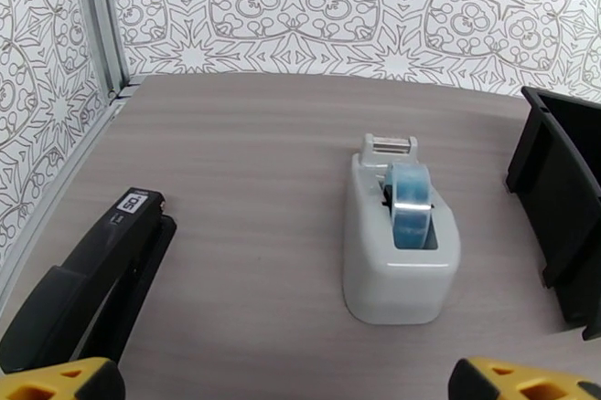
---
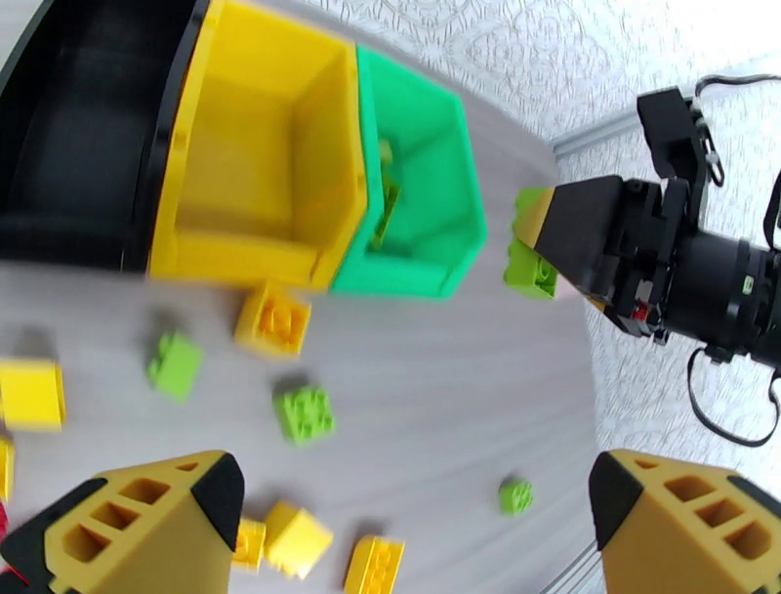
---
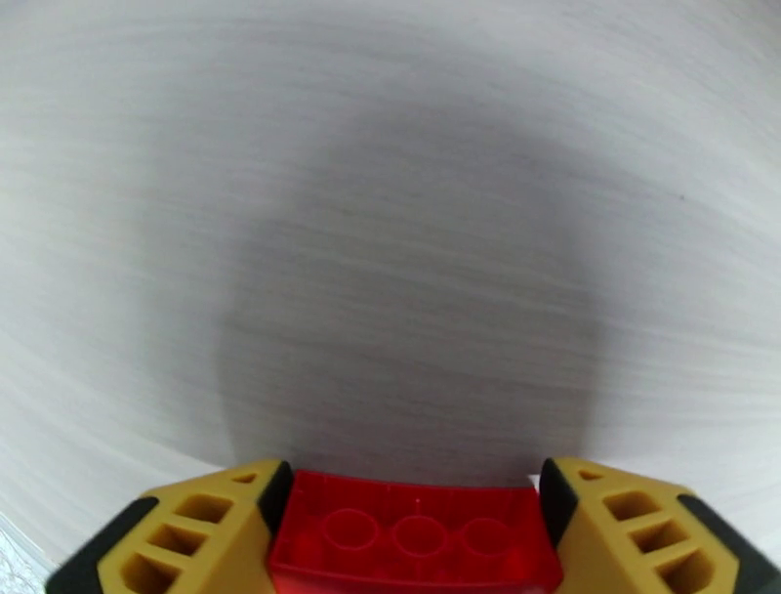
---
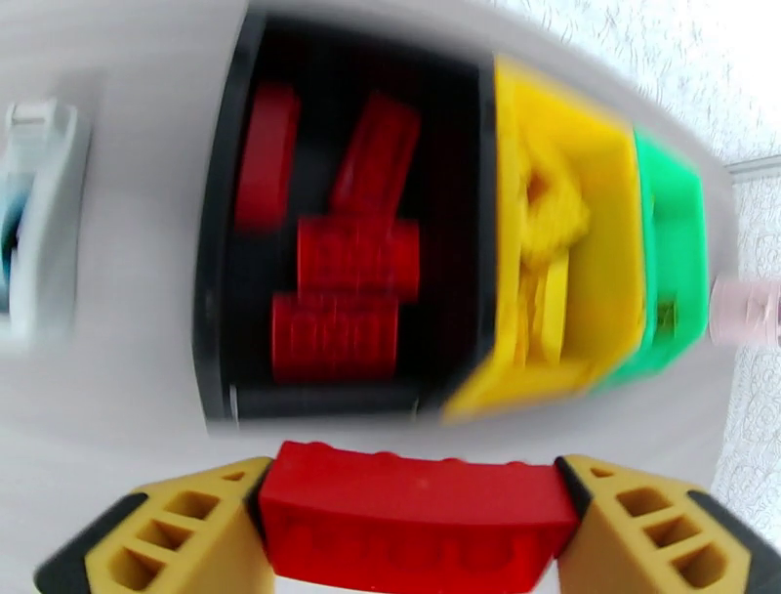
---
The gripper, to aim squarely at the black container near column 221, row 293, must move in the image up.
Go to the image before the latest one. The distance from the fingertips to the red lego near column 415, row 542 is twenty millimetres.
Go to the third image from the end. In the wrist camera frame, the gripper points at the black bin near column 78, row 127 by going up.
